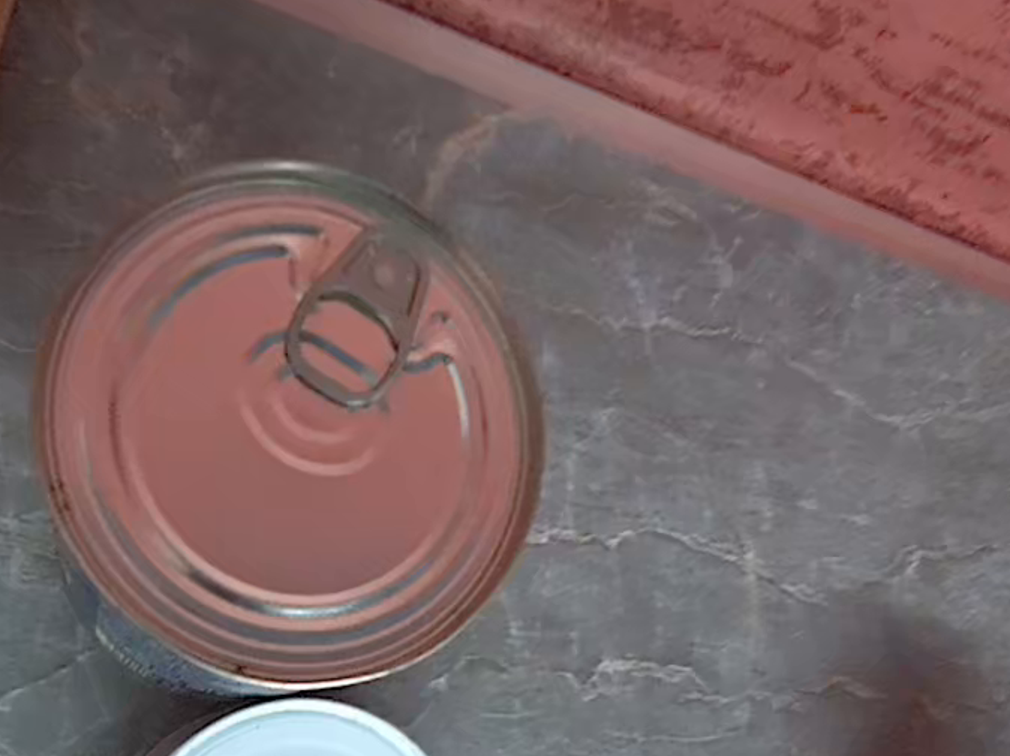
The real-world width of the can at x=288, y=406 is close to 8.5 cm.
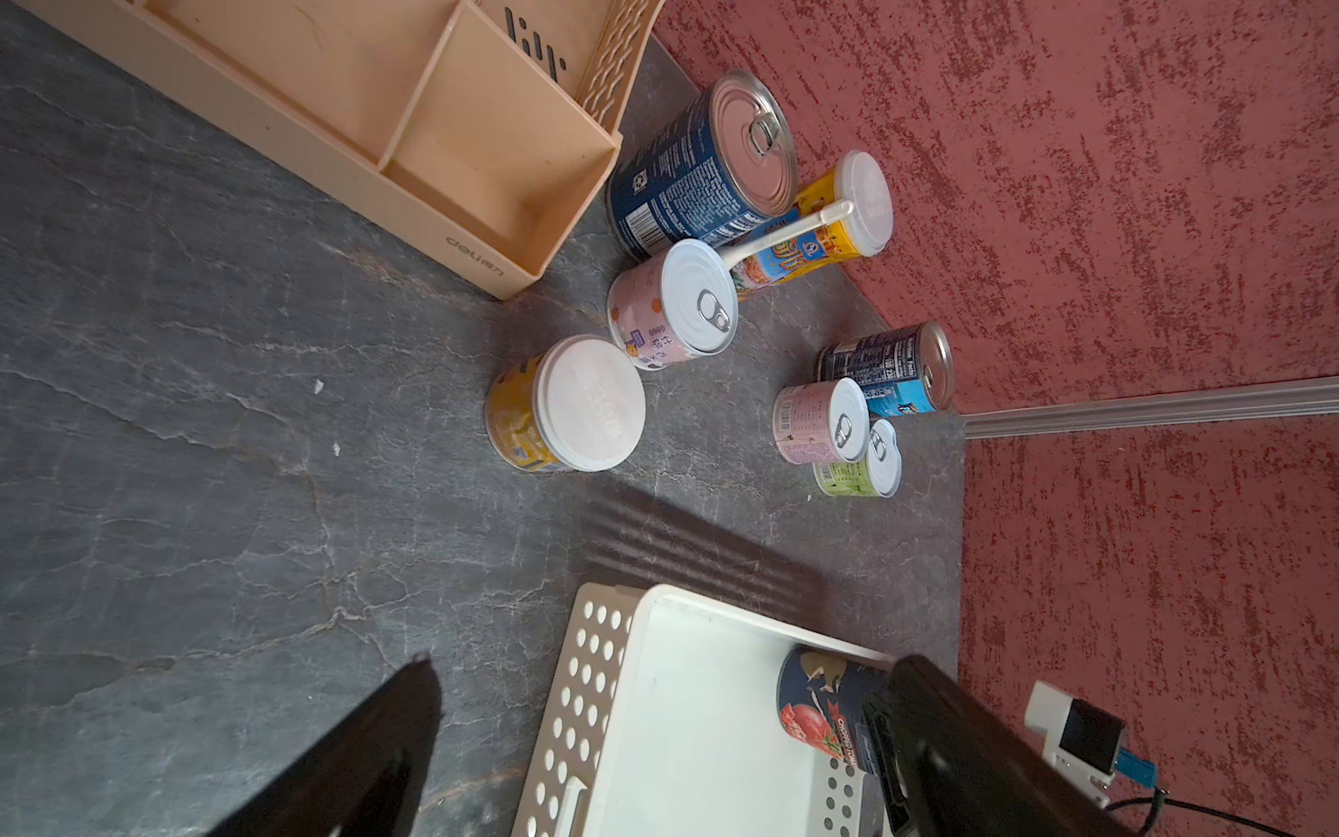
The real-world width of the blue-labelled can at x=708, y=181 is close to 8.6 cm.
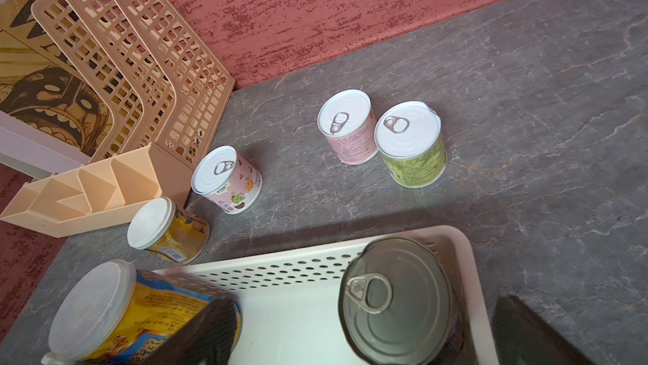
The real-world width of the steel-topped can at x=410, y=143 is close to 6.7 cm.
